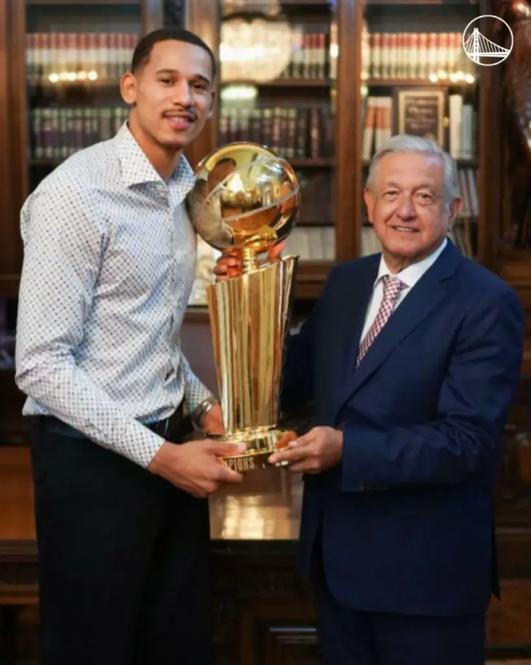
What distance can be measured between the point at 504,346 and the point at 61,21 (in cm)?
295

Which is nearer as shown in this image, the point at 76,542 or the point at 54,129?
the point at 76,542

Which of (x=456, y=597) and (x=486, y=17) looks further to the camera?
(x=486, y=17)

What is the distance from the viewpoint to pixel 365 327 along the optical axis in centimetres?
153

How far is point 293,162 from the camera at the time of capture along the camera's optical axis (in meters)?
3.78

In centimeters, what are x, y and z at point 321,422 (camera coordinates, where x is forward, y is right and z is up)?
(153, 9, -15)

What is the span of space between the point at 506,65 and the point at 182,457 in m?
2.68

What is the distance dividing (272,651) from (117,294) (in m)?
0.88

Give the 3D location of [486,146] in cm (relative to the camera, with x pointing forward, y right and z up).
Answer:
(366, 88, 74)

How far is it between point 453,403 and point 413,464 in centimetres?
11

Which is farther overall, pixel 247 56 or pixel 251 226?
pixel 247 56

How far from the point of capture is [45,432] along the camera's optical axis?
146 cm

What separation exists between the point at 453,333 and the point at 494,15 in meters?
2.57

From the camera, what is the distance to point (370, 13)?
3.71 m

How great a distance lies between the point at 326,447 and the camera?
1.39 metres

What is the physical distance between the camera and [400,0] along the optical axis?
3750mm

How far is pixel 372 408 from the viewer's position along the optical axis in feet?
4.72

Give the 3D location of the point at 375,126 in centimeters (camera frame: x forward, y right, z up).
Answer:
(373, 45, 84)

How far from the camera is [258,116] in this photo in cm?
384

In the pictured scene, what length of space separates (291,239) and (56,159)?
3.37 feet

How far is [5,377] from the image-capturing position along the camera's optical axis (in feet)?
12.2
